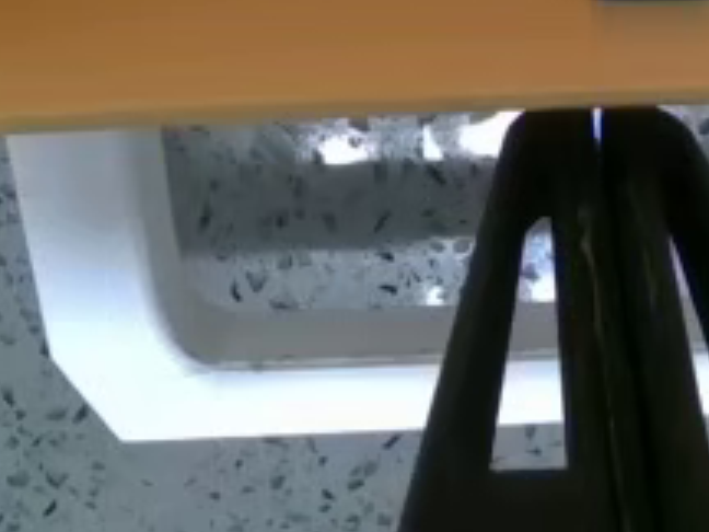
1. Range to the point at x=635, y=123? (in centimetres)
Close to 10.8 cm.
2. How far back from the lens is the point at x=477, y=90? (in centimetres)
Its depth is about 9.8 cm.
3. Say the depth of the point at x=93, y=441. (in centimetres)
19.8 cm.
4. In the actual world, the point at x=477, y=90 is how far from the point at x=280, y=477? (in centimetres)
Somewhere around 11.8 cm.
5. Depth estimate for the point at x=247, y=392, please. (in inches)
It's 7.2 in away.
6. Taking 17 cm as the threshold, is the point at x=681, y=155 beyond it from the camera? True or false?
False
